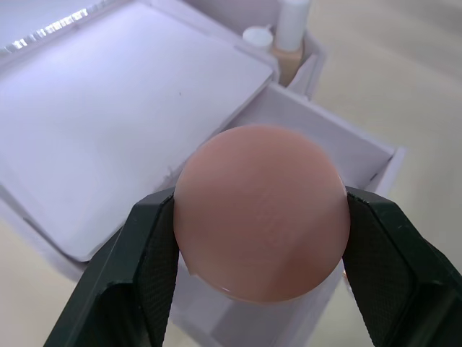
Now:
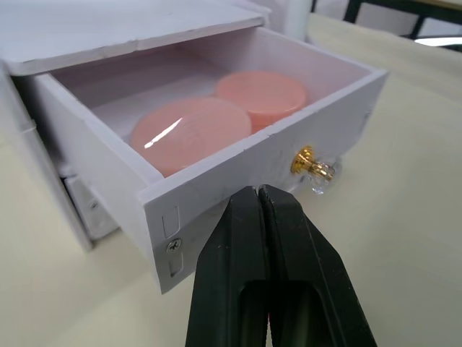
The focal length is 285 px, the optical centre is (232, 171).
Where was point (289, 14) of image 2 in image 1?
[285, 17]
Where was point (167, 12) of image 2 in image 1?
[171, 81]
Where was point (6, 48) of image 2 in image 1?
[50, 217]
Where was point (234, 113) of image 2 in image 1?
hidden
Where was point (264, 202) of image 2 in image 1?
on the gripper
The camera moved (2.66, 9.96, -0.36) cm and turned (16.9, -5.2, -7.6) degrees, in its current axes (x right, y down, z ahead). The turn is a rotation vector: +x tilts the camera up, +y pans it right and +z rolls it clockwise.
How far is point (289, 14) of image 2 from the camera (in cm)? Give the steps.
Same point in image 1: (285, 17)
Lens distortion: small
Corrected for the turn = (285, 17) rotated by (-16.9, 5.2, 7.6) degrees = (319, 120)
Parallax in y = 120 - 14 = 106 px
Pixels from centre = 120 - 171 = -51 px
Depth = (focal length * move down - pixels from centre * move ahead) / parallax = (285 * 9.96 - (-51) * (-0.36)) / 106 = (2838.6 - 18.36) / 106 = 2820.24 / 106 = 26.6 cm
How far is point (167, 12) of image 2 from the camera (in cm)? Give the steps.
Same point in image 1: (171, 81)
Lens distortion: small
Corrected for the turn = (171, 81) rotated by (-16.9, 5.2, 7.6) degrees = (206, 163)
Parallax in y = 163 - 12 = 151 px
Pixels from centre = 163 - 171 = -8 px
Depth = (focal length * move down - pixels from centre * move ahead) / parallax = (285 * 9.96 - (-8) * (-0.36)) / 151 = (2838.6 - 2.88) / 151 = 2835.72 / 151 = 18.8 cm
